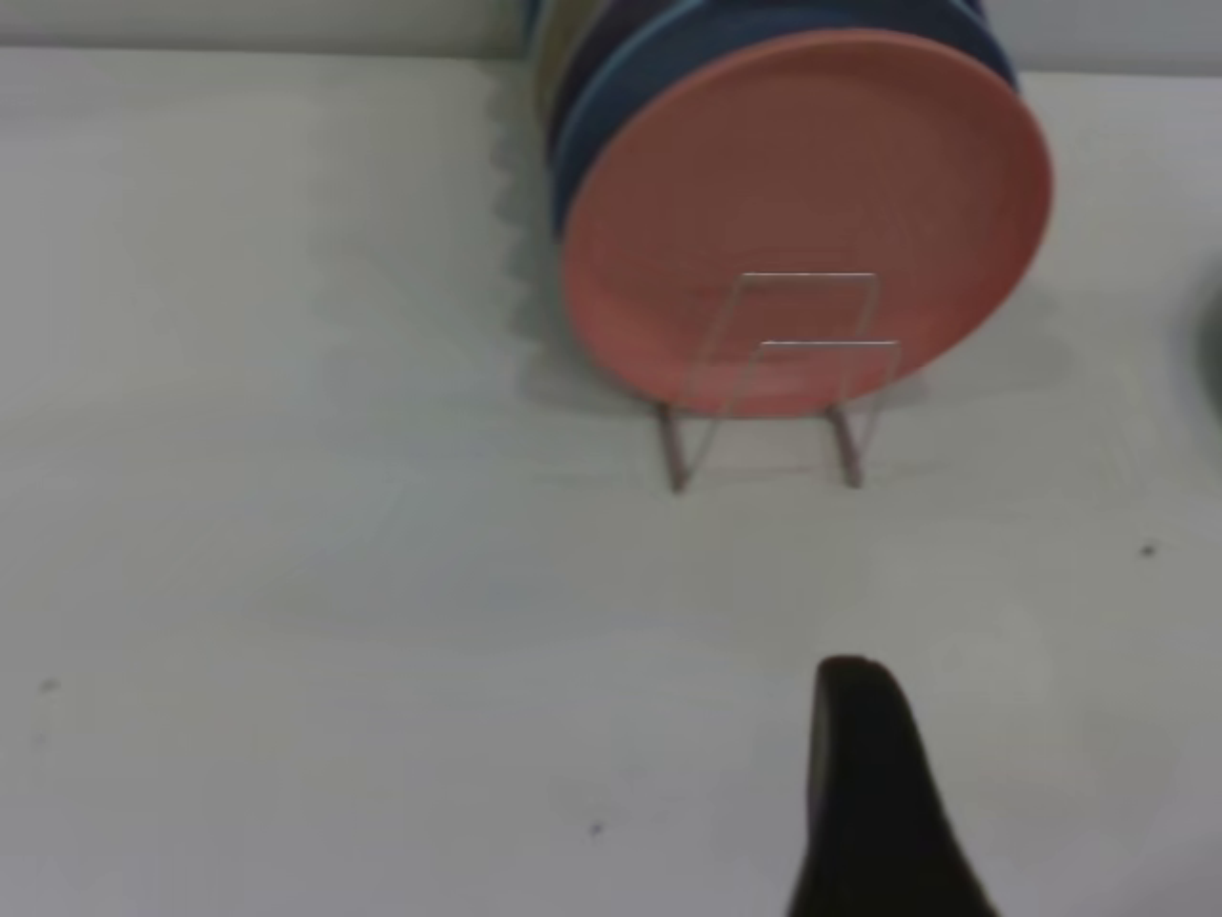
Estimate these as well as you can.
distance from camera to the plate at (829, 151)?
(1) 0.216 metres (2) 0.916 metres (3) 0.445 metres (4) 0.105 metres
(3)
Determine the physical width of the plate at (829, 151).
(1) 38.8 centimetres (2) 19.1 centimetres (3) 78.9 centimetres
(2)
